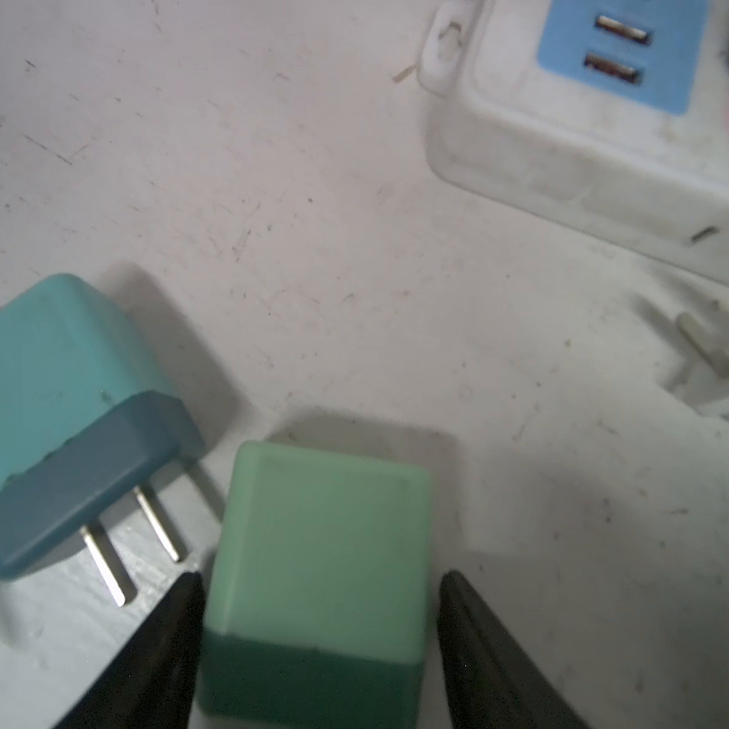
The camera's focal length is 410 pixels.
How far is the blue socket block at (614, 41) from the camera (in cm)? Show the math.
True span ≈ 3.4 cm
Edge pixels: (544, 27), (697, 58)
Span in the image = √((697 − 544)² + (58 − 27)²) = 156 px
Depth = focal length × true span / span in the image = 410 × 3.4 / 156 = 8.9 cm
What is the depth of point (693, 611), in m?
0.098
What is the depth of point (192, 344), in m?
0.108
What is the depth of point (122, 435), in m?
0.078
